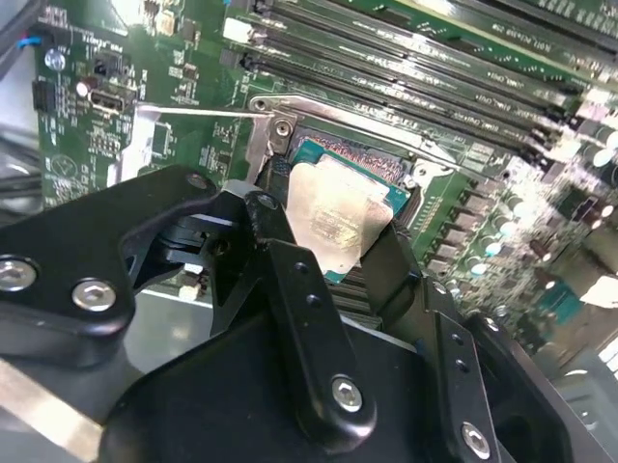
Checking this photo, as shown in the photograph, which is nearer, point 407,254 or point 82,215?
point 82,215

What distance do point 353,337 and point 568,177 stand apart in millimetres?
169

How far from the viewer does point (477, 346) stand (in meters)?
0.108

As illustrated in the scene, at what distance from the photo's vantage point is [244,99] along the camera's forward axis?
0.558 feet

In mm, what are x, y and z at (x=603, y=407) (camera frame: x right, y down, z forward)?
(150, 90, 192)

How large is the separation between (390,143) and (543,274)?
0.407ft

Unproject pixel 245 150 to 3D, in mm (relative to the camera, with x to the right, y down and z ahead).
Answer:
(-29, -37, 182)

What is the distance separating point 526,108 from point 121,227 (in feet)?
0.567

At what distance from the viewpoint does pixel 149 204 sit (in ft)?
0.283

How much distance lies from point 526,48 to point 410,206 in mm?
84

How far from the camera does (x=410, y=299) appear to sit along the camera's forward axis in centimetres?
11.8

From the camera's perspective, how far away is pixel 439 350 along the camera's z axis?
8.6 centimetres

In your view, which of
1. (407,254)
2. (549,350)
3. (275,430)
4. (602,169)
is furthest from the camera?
(549,350)

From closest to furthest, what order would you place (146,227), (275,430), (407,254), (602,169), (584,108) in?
(275,430) < (146,227) < (407,254) < (584,108) < (602,169)

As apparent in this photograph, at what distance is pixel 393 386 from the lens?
0.078 m

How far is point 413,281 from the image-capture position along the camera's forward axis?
0.124 meters

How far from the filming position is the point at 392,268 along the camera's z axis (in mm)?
134

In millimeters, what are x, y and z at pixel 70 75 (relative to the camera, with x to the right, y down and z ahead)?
(-102, -67, 164)

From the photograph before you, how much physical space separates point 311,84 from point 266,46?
2.4cm

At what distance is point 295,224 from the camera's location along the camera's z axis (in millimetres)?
144

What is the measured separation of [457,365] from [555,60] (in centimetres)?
14.5

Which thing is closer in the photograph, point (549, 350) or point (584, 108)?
point (584, 108)

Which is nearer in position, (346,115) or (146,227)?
(146,227)
